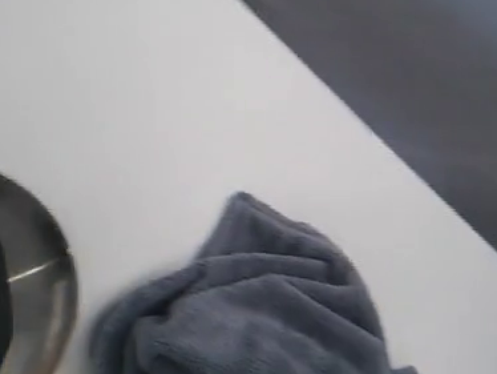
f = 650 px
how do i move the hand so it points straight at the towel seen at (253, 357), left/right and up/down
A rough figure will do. 1 cm left; 24 cm down.
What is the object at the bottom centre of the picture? A crumpled grey cloth
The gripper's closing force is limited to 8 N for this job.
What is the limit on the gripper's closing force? The closing force is limited to 8 N.
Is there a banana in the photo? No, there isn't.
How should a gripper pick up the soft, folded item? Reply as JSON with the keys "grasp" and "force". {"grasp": "pinch a raised fold from above", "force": "gentle"}
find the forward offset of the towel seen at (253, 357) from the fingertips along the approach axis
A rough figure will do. Around 29 cm.
